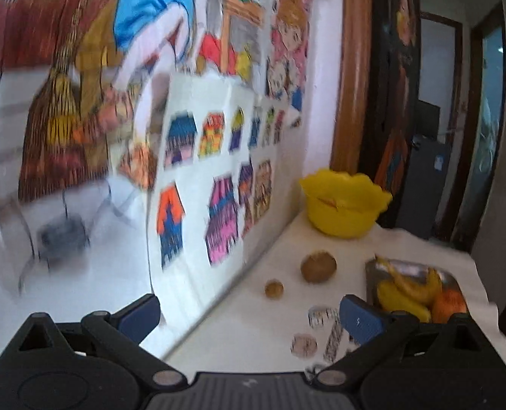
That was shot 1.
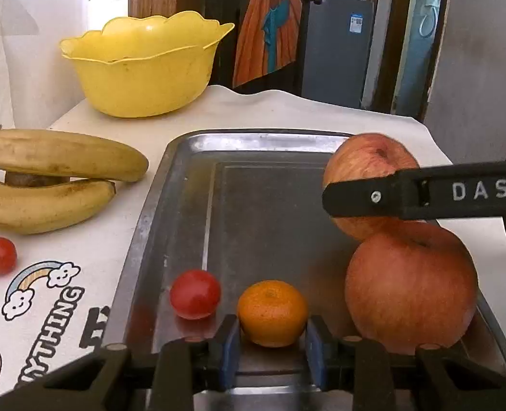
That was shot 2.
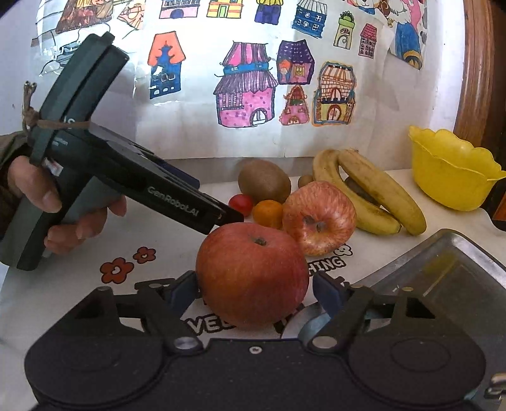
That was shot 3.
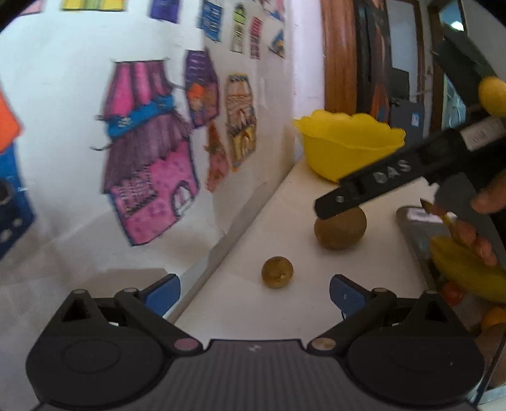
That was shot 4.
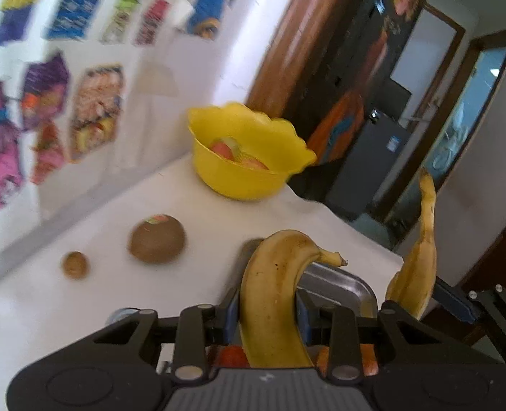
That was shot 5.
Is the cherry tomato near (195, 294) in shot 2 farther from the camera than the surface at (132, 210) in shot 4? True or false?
True.
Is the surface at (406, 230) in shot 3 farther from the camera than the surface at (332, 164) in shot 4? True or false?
False.
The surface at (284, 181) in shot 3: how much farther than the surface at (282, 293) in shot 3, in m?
Roughly 0.138 m.
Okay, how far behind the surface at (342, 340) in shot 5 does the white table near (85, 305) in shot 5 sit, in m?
Roughly 0.135 m.
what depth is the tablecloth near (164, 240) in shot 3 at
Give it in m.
Roughly 0.212 m.
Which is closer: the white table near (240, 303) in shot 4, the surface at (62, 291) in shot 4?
The surface at (62, 291) in shot 4.
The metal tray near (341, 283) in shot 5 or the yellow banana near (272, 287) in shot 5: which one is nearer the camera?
The yellow banana.
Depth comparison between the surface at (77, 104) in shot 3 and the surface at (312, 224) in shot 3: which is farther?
The surface at (312, 224) in shot 3.
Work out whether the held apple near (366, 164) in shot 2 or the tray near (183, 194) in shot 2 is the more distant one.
The tray.
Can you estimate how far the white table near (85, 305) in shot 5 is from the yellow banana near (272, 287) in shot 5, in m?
Roughly 0.191 m.
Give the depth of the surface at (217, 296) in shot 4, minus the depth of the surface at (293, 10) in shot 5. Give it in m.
-0.208 m.
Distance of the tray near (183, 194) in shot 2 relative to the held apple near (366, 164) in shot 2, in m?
Roughly 0.147 m.
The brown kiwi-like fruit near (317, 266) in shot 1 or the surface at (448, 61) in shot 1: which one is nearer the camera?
The brown kiwi-like fruit near (317, 266) in shot 1.
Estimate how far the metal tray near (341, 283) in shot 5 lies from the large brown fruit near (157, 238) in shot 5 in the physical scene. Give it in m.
Roughly 0.254 m.
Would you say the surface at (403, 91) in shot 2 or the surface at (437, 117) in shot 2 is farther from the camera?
The surface at (403, 91) in shot 2.
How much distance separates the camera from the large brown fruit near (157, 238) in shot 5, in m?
Roughly 0.265 m.
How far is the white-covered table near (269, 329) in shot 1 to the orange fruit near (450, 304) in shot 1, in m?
Roughly 0.280 m.
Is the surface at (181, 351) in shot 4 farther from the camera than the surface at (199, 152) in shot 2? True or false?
False.
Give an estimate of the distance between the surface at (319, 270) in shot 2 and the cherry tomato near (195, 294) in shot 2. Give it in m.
Roughly 0.081 m.
